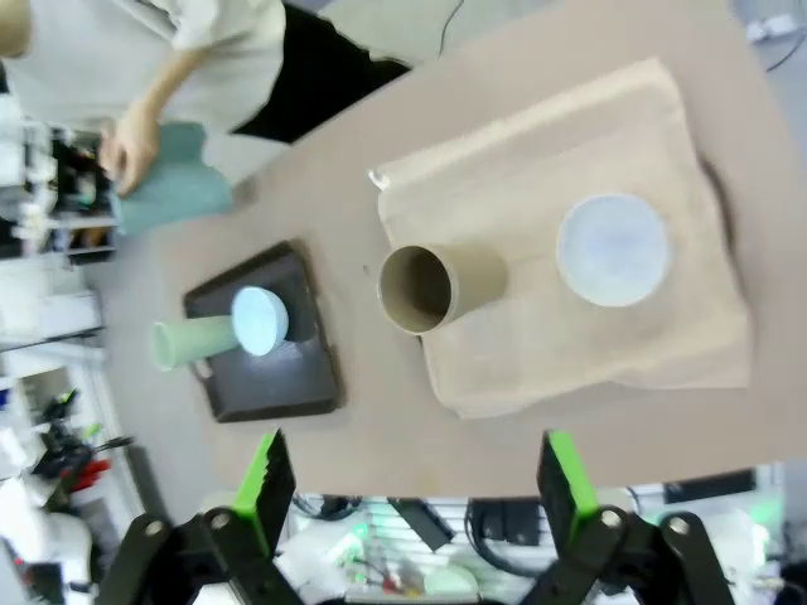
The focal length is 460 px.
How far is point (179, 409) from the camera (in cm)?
279.8
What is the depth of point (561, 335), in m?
0.512
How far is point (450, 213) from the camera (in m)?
0.562
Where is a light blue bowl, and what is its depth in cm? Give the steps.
Location: (259, 311)
Endpoints: (259, 288), (259, 356)
Apparent size = 356 − 288 = 68 px
Actual size ≈ 11.4 cm
Depth = focal length × actual size ÷ apparent size = 460 × 11.4 ÷ 68 = 77.1 cm
